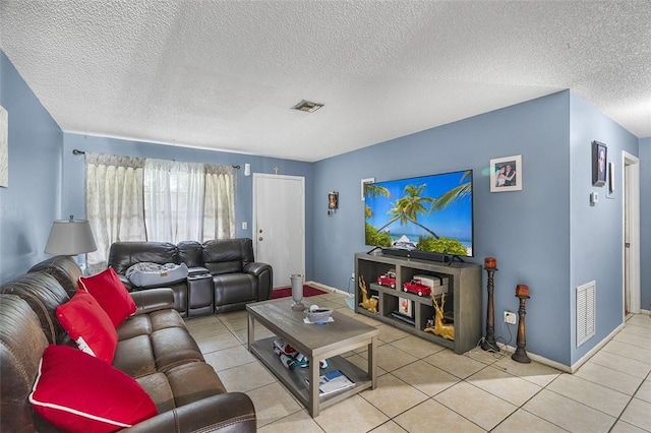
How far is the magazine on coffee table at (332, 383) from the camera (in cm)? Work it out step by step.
Endpoints: (305, 380), (354, 385)
Physical span ~ 36.8 cm
Span in pixels = sqrt((354 - 305)**2 + (385 - 380)**2) = 49 px
Focal length ~ 300 px
Depth = focal length * physical span / span in pixels = 300 * 36.8 / 49 = 225.3 cm
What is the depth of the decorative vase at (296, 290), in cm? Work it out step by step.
Endpoints: (296, 274), (298, 311)
Physical span ~ 33.4 cm
Span in pixels = sqrt((298 - 296)**2 + (311 - 274)**2) = 37 px
Depth = focal length * physical span / span in pixels = 300 * 33.4 / 37 = 270.8 cm
